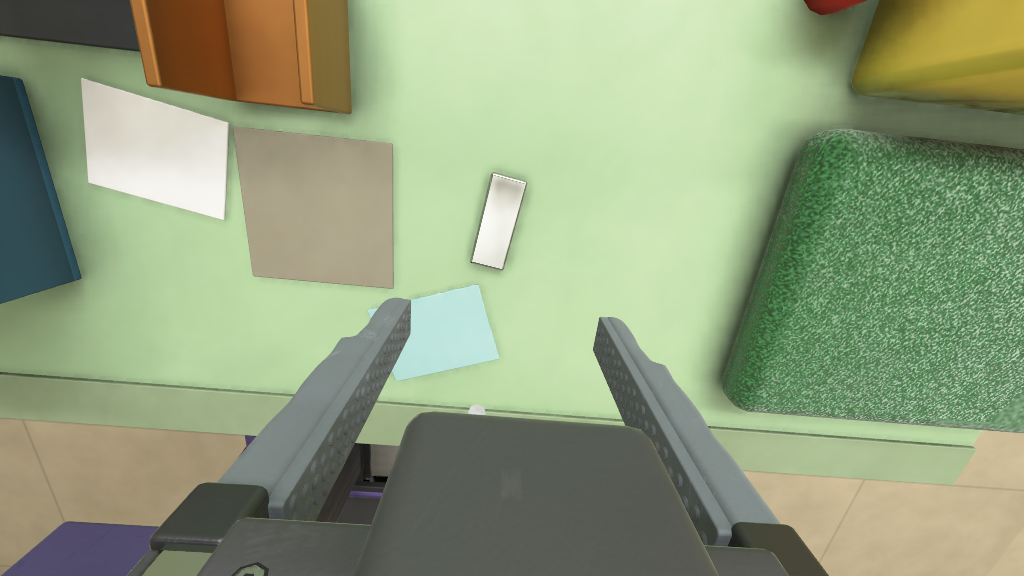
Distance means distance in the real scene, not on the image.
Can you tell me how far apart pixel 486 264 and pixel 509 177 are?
3.37 inches

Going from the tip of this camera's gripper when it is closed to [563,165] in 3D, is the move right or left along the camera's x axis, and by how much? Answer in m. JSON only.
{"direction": "right", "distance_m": 0.051}

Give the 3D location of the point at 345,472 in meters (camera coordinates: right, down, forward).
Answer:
(-0.259, 0.287, 0.597)

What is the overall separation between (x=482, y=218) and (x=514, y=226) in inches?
1.23

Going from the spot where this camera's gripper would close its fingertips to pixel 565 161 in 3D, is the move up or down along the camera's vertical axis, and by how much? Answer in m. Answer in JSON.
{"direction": "up", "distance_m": 0.133}

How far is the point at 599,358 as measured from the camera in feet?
0.520

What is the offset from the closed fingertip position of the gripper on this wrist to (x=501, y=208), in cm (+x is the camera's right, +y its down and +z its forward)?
(-0.7, -9.1, 19.2)

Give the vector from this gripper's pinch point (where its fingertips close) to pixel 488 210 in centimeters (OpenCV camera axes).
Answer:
(-1.9, -8.9, 19.2)

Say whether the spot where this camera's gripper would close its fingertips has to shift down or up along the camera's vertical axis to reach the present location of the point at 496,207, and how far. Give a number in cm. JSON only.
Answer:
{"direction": "up", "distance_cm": 9.2}

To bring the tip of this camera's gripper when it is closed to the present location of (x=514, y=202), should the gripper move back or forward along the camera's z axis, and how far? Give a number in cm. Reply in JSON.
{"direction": "forward", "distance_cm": 19.0}

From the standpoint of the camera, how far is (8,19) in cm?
30.5

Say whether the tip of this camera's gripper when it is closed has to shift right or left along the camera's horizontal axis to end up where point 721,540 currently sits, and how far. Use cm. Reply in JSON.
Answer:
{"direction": "right", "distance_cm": 4.4}

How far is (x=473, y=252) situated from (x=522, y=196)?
0.071 meters

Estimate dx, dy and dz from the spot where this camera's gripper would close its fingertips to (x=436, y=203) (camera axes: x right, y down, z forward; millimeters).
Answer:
(-69, -97, 197)

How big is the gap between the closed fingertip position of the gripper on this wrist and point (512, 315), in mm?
239

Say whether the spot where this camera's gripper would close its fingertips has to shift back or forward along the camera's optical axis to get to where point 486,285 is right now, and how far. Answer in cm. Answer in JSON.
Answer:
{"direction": "forward", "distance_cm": 22.6}

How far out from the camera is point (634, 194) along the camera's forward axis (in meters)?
0.364

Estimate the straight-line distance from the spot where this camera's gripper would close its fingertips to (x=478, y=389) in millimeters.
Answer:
289

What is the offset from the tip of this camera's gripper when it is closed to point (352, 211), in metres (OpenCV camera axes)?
(-0.148, -0.089, 0.196)

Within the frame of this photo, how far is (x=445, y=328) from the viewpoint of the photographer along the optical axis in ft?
1.335
